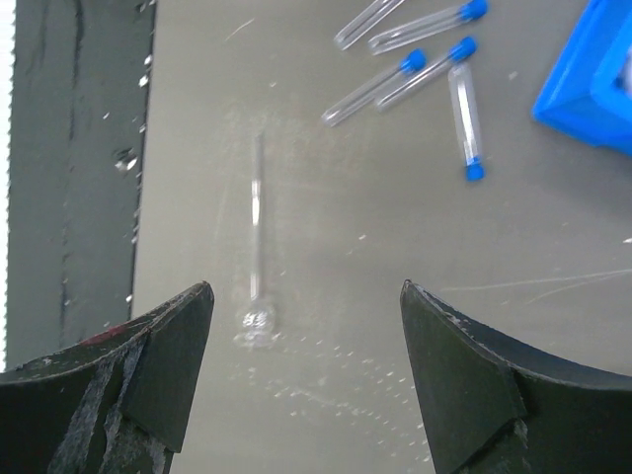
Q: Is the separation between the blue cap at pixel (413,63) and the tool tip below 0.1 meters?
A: No.
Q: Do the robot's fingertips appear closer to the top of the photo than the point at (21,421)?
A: Yes.
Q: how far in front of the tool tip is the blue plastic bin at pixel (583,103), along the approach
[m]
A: About 0.136 meters along the axis.
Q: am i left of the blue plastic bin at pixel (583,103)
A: Yes.
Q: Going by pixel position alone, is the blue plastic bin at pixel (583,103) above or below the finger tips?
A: The blue plastic bin at pixel (583,103) appears above the finger tips in the photo.
